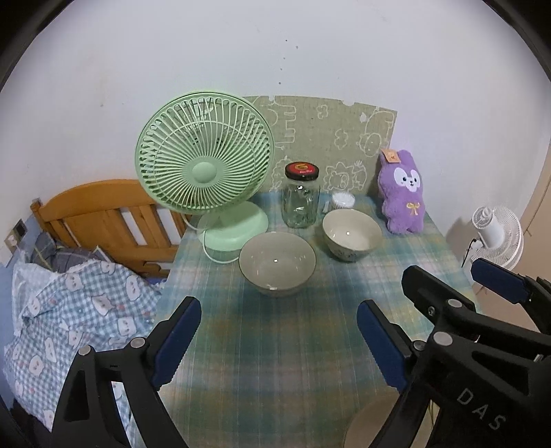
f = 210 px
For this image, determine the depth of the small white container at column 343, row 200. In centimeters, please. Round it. Approximately 46 cm.
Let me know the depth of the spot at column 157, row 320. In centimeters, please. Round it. Close to 32 cm.
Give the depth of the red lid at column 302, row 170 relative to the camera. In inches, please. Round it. Close to 16 in.
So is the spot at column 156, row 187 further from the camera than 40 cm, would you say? No
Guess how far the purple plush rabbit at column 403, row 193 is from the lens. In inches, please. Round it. The purple plush rabbit at column 403, row 193 sits about 18 in away.
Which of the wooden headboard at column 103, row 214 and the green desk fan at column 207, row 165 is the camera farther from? The wooden headboard sits farther back.
